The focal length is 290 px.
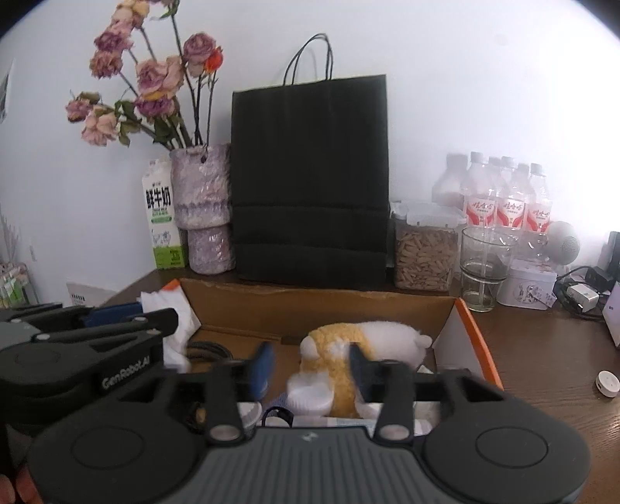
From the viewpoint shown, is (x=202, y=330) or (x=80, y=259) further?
(x=80, y=259)

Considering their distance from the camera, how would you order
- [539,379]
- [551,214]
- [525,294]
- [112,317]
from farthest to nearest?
[551,214] → [525,294] → [539,379] → [112,317]

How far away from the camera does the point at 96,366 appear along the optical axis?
75 millimetres

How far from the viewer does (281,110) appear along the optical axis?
39.1 cm

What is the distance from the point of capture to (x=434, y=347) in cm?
29.6

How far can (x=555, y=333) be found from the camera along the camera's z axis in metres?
0.300

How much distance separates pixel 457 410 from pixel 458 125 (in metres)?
0.516

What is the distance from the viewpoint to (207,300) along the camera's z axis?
1.117 feet

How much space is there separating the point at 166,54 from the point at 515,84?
29.44 inches

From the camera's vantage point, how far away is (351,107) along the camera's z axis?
0.354 metres

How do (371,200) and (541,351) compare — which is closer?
(541,351)

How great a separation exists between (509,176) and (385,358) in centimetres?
41.2

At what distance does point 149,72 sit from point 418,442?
485 mm

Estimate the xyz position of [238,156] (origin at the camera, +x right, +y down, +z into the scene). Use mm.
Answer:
(-117, -203, 430)

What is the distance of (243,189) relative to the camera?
450 mm

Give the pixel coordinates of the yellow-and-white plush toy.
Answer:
(363, 344)

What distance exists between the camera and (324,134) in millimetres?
384

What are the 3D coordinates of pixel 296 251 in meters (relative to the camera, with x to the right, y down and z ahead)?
(-0.024, -0.046, 0.463)
